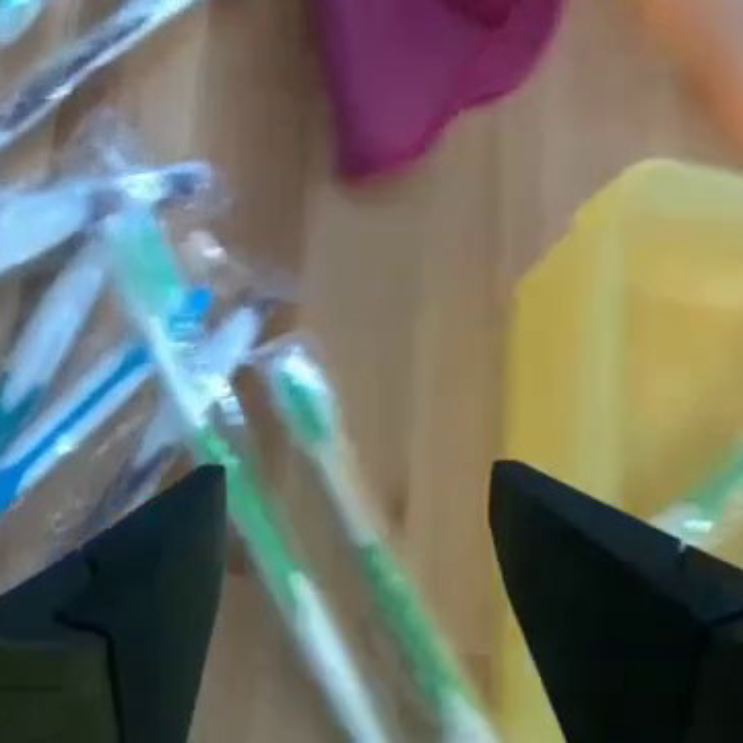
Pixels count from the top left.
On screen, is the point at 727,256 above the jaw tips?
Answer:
Yes.
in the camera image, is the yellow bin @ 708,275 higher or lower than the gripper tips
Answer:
The yellow bin @ 708,275 is higher in the camera image.
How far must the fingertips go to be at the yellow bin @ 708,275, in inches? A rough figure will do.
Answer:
Roughly 8 inches.
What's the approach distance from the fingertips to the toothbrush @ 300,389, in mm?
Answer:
Estimated 94 millimeters.
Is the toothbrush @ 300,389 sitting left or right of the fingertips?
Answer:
I'd say left.
